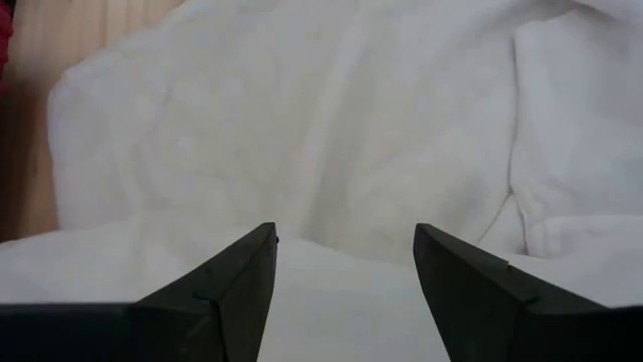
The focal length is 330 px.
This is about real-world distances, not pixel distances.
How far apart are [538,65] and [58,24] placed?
47.5 cm

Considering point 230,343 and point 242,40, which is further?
point 242,40

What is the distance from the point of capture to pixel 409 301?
188 mm

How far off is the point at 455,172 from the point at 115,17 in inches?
14.77

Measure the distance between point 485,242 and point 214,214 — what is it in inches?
7.10

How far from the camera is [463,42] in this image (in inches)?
8.92

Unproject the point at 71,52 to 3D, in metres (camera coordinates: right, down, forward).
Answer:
(-0.267, -0.139, 0.341)

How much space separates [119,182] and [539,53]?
0.329m

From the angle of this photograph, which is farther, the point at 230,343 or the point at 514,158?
the point at 514,158

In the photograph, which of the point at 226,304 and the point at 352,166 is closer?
the point at 226,304

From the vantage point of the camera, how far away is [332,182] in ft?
0.726

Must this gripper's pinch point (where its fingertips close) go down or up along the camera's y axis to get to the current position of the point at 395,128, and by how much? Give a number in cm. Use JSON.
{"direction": "up", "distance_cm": 5.7}

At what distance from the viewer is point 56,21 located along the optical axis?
365 millimetres

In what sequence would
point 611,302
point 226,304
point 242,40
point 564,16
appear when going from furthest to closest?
point 242,40 → point 564,16 → point 611,302 → point 226,304

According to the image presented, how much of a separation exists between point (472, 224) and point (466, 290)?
0.122 meters

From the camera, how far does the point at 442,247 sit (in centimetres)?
8.8

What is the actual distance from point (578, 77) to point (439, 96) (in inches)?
3.27

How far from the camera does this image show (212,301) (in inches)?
2.29

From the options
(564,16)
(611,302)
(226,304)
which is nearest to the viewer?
(226,304)

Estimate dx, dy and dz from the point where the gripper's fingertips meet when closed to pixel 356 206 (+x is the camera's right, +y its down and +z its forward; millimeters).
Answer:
(11, -5, 101)

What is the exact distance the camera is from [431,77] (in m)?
0.223

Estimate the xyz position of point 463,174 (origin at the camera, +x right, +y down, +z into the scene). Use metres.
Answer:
(0.085, -0.006, 0.197)

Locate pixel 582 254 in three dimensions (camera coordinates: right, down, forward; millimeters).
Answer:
(135, 37, 168)

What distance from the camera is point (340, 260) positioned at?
8.08 inches

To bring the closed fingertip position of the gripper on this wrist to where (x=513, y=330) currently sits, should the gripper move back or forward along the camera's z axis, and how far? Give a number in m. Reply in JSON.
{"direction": "back", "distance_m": 0.048}

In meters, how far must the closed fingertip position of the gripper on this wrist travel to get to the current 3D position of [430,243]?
0.026

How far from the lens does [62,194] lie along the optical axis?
0.927 feet
